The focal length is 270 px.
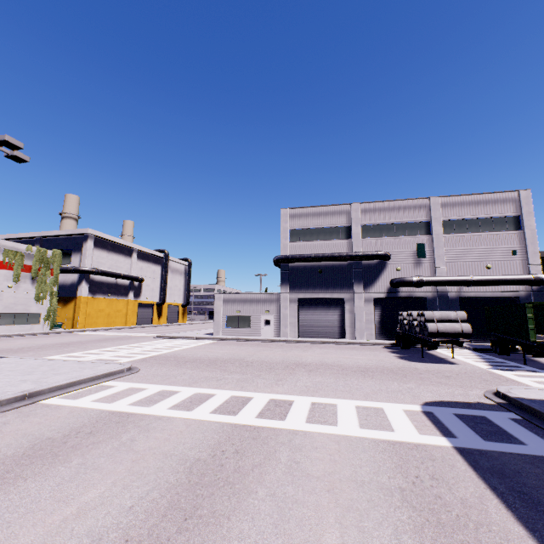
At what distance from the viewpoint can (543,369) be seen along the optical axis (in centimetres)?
1502

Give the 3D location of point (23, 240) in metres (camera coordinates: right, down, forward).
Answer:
(-43.16, -5.53, 47.22)

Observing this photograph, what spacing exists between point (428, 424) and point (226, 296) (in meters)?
27.0

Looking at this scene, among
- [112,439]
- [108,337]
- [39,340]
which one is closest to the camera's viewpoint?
[112,439]

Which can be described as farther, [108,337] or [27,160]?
[108,337]

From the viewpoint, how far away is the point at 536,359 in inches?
717

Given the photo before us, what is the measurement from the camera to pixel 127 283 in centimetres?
5178

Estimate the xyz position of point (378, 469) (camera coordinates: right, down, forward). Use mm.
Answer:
(2018, 3738, 5145)

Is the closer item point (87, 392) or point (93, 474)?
point (93, 474)

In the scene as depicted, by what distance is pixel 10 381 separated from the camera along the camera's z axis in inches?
406

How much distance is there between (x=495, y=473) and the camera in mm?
5043

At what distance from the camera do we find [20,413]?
7.79 m

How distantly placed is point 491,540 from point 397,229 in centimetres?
2903

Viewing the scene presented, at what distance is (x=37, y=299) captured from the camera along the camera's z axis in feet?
117

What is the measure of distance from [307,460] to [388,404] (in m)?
4.70

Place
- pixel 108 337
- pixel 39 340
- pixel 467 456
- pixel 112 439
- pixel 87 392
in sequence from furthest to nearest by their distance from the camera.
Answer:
1. pixel 108 337
2. pixel 39 340
3. pixel 87 392
4. pixel 112 439
5. pixel 467 456

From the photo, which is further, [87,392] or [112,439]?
[87,392]

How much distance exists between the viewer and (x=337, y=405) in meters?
8.78

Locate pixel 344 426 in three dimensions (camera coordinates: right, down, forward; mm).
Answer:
(1903, 4039, 7121)

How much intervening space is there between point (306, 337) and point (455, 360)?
584 inches

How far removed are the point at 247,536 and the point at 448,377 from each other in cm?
1266

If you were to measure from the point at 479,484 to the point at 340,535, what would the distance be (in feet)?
9.56

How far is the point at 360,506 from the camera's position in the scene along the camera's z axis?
416 centimetres
